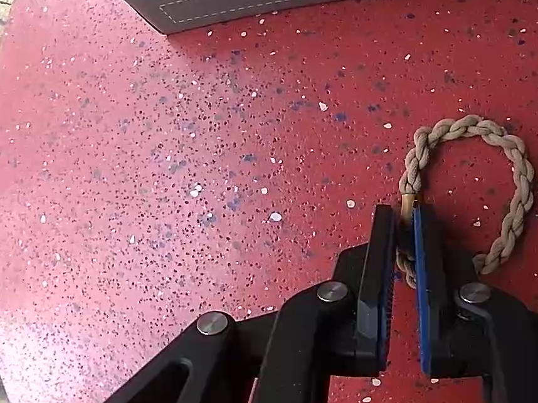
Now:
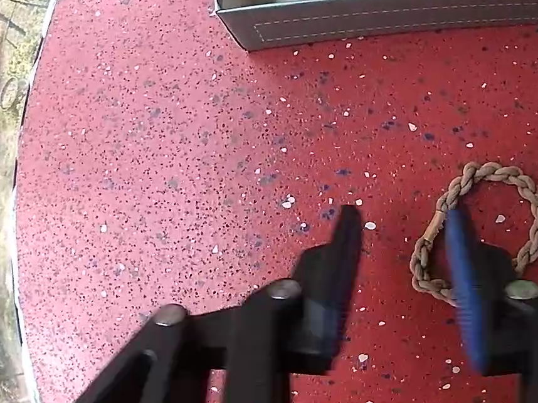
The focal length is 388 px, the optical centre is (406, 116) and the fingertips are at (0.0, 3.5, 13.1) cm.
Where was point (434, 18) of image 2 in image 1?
out of view
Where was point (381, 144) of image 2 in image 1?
[289, 126]
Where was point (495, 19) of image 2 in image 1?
out of view
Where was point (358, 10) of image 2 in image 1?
out of view
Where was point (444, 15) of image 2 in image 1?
out of view
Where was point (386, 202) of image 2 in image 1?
[293, 191]
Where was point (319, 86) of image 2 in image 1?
[229, 67]
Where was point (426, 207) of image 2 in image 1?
[336, 197]
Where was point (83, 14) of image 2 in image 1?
[34, 11]
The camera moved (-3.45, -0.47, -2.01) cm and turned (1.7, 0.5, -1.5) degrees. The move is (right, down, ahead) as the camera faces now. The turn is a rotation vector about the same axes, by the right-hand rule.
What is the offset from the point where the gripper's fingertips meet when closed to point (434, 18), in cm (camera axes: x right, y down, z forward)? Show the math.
In image 1: out of view, so can't triangulate
Depth by eye ~ 16.0 cm
Right of the camera ~ 1.2 cm
Down from the camera ~ -4.2 cm
Offset = (right, down, depth) - fingertips = (1.2, -4.2, 16.0) - (0.0, 3.5, 13.1) = (1.2, -7.7, 2.9) cm
Would closing now pinch that exact spot? no
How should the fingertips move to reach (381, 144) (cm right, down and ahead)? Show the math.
In image 1: (289, 126)
Lens distortion: small
Without the rotation = (289, 126) rotated by (-1.7, -0.5, 1.5) degrees = (285, 134)
Parallax in x = 285 - 381 = -96 px
Pixels from centre = 285 - 406 = -121 px
Depth = (focal length * move right - pixels from centre * move ahead) / parallax = (388 * (-3.45) - (-121) * (-2.01)) / (-96) = (-1338.6 - 243.21) / (-96) = -1581.81 / (-96) = 16.5 cm
Right of the camera = (x - centre x) * depth / focal length = (381 - 406) * 16.5 / 388 = -1.1 cm
Down from the camera = (y - centre y) * depth / focal length = (144 - 116) * 16.5 / 388 = 1.2 cm
Offset = (right, down, depth) - fingertips = (-1.1, 1.2, 16.5) - (0.0, 3.5, 13.1) = (-1.1, -2.3, 3.4) cm
Would closing now pinch that exact spot? no
